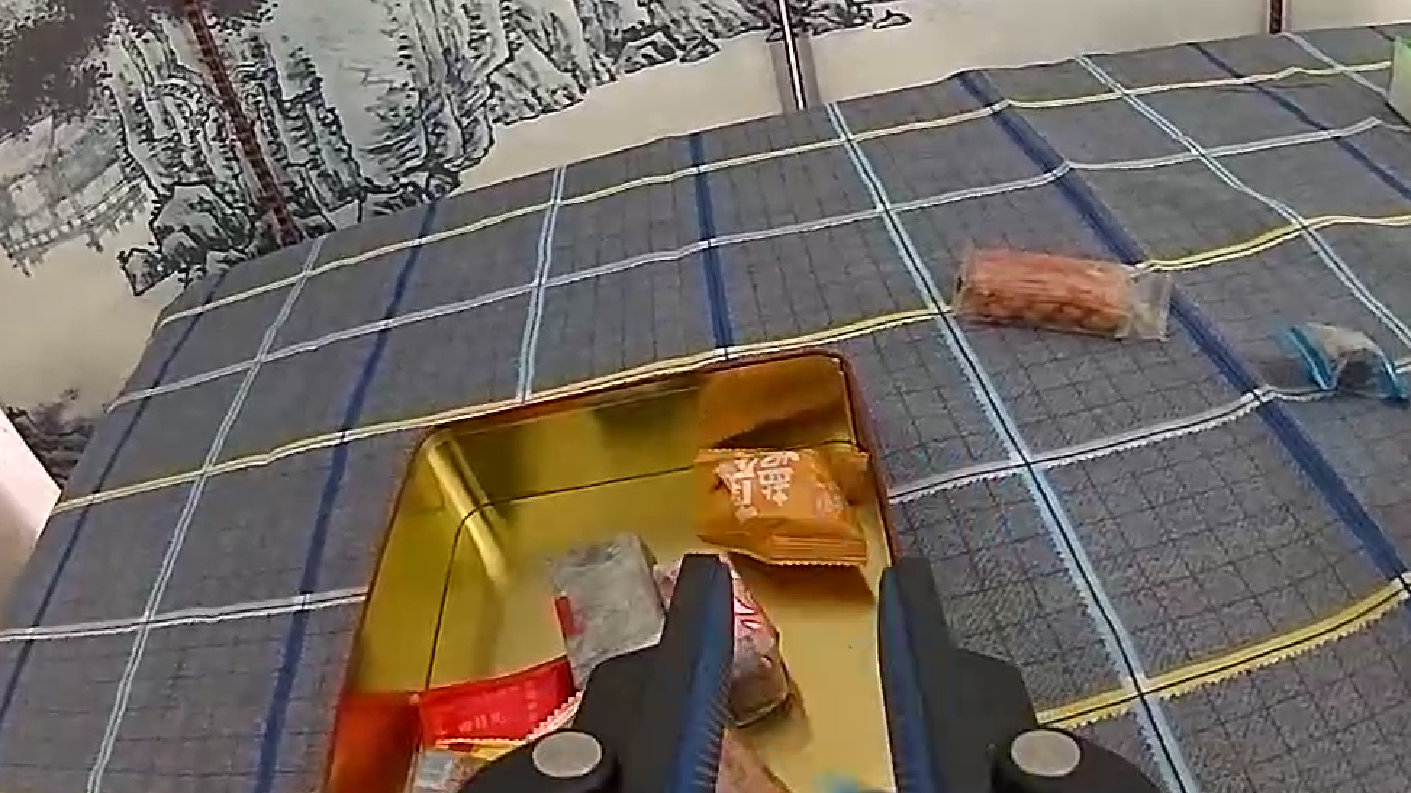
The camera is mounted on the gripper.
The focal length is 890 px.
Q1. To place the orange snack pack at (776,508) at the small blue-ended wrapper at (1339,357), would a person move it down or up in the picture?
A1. up

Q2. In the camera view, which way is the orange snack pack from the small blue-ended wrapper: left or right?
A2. left

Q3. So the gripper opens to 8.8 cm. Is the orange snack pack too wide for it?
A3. no

